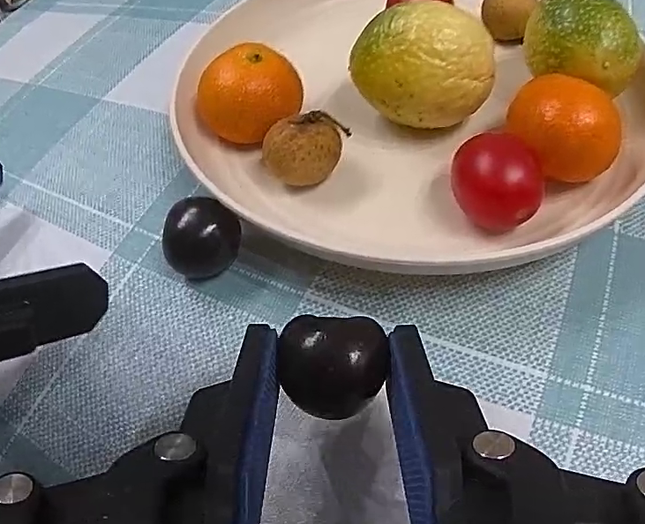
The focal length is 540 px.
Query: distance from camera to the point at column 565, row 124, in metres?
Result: 0.173
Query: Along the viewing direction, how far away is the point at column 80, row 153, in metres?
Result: 0.255
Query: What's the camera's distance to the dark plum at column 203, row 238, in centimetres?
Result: 18.1
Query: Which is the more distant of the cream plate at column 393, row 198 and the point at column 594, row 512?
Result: cream plate at column 393, row 198
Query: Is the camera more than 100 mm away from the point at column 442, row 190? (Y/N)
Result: Y
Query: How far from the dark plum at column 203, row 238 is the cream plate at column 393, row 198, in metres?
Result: 0.074
